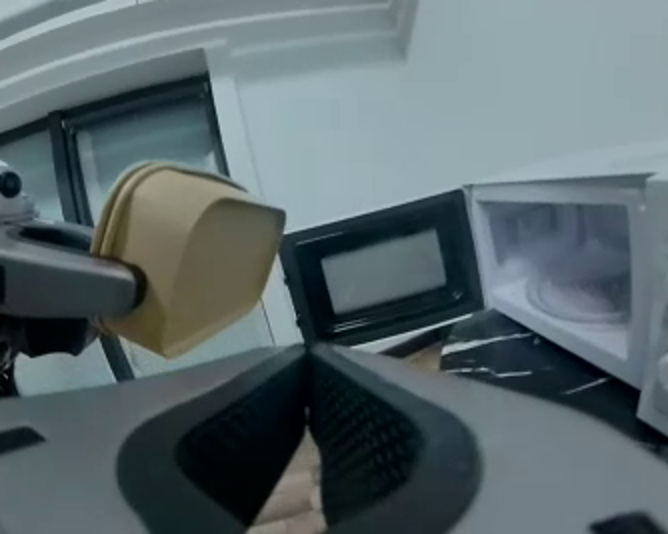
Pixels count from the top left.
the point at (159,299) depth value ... 149 millimetres
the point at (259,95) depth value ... 1239 millimetres
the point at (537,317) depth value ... 427 millimetres
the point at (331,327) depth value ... 571 millimetres
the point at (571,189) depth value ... 290 millimetres
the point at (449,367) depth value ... 471 millimetres
